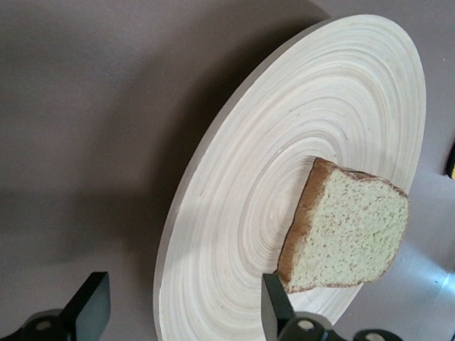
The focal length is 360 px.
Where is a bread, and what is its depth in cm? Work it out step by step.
Position in the image: (343, 240)
Endpoints: (327, 286), (365, 174)
Apparent span = sqrt((365 - 327)**2 + (286 - 174)**2) = 118 px
True span ~ 11.1 cm
Depth = focal length * true span / apparent span = 360 * 11.1 / 118 = 33.9 cm
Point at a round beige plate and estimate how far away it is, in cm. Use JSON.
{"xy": [336, 95], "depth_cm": 27.1}
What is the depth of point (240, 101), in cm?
18.0
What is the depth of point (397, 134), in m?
0.338
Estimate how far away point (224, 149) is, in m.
0.196
